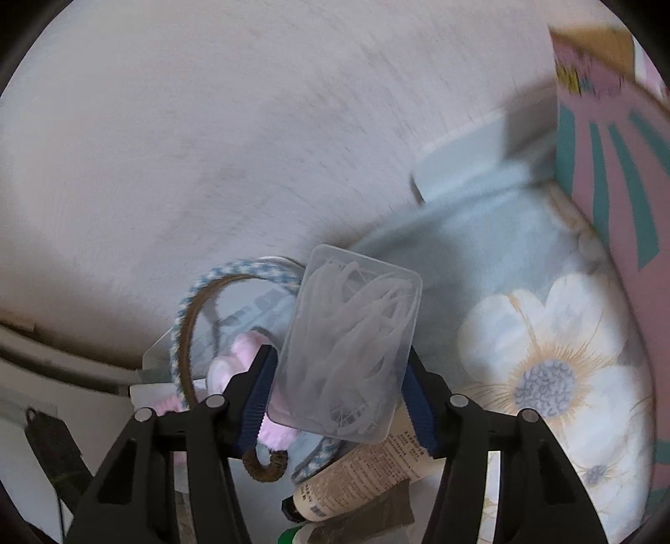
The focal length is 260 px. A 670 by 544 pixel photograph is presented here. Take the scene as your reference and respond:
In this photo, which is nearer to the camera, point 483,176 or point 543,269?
point 543,269

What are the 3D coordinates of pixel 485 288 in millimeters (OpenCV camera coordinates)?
(74, 4, 111)

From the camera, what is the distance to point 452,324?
115mm

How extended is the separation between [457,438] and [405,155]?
15.1 cm

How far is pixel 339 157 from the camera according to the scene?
0.139 metres

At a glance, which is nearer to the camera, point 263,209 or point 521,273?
point 521,273

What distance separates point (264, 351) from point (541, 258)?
13.9cm

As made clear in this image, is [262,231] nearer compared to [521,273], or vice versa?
[521,273]

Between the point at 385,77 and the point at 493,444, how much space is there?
16.2cm

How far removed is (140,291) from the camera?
0.199 metres

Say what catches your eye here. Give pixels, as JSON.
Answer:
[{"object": "tube", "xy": [360, 477]}]

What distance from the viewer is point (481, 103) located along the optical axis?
0.361ft

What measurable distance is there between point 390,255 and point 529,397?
0.108m

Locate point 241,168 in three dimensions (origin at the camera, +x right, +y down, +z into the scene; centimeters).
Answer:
(-5.3, -6.4, 13.1)

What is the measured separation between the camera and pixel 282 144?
0.408 feet

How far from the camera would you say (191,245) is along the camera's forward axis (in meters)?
0.171

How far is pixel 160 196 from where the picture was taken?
129 mm

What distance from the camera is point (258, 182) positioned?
14.3 centimetres
